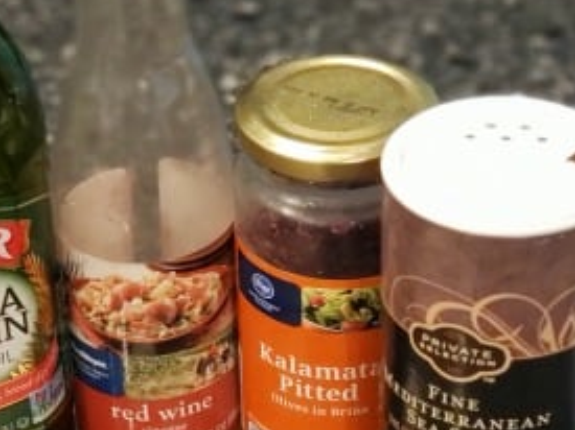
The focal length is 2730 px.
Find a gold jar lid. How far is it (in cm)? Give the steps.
Location: (327, 115)
Endpoints: (237, 134), (433, 94)
Span in the image = √((433 - 237)² + (134 - 94)²) = 200 px
Real span ≈ 6.1 cm
Depth = focal length · real span / span in the image = 2730 · 6.1 / 200 = 83.3 cm
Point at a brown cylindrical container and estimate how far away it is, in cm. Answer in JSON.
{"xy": [492, 372], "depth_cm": 79.6}
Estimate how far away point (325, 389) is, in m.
0.87
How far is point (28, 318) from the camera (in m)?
0.87
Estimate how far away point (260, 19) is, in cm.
117.7
